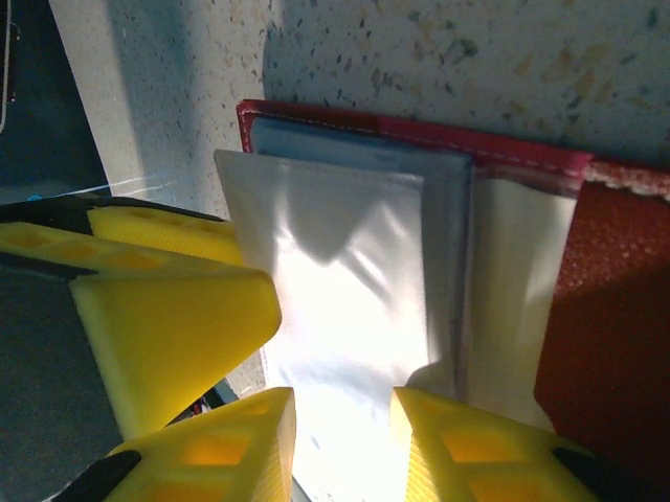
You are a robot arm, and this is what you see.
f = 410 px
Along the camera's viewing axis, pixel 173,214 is 12.9 cm out.
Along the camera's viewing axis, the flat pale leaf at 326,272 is 9.5 cm out.
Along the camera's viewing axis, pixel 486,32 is 6.0 cm out.
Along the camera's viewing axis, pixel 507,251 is 6.6 cm out.
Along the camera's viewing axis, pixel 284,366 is 13.5 cm out.
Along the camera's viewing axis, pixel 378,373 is 9.8 cm out.
